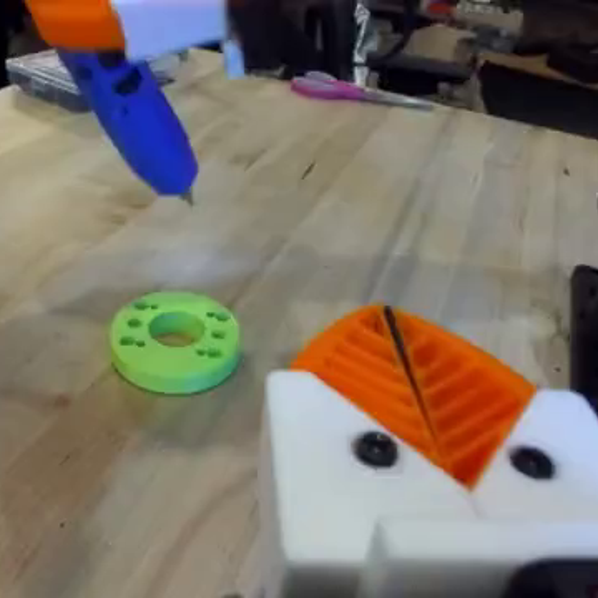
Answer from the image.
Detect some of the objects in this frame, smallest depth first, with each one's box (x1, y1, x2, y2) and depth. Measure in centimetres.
green plastic ring: [110, 292, 239, 394], 42.0 cm
pink scissors: [291, 71, 434, 111], 89.5 cm

